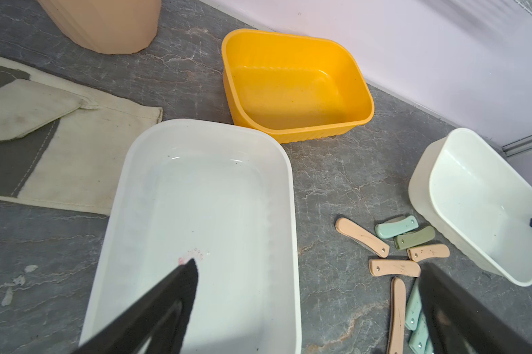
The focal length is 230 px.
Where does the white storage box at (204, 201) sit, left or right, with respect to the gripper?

Left, judging by the image.

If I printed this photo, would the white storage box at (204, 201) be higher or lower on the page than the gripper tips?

The white storage box at (204, 201) is higher in the photo.

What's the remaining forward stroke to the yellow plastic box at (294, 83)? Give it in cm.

About 36.8 cm, forward only.

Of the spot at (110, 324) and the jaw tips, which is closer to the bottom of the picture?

The spot at (110, 324) is closer to the bottom edge than the jaw tips.

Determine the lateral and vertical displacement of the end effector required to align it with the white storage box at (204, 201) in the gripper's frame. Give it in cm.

Go 11.8 cm left and 9.2 cm down.

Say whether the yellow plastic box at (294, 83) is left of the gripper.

Yes

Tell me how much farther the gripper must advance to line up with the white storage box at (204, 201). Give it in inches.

About 6.3 in.

